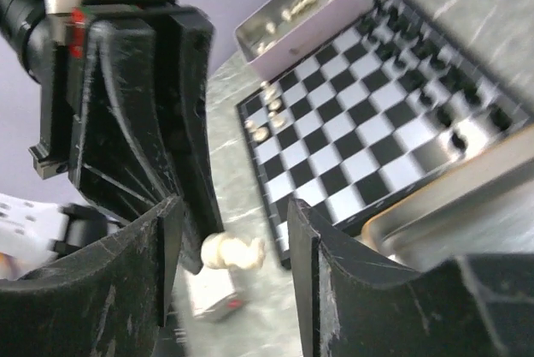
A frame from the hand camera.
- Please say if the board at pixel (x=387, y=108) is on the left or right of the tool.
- Horizontally, the board at pixel (x=387, y=108) is offset from the gripper to the right.
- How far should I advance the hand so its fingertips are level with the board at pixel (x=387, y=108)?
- Projected onto the approach axis, the distance from the fingertips to the board at pixel (x=387, y=108) comes to 22.7 cm.
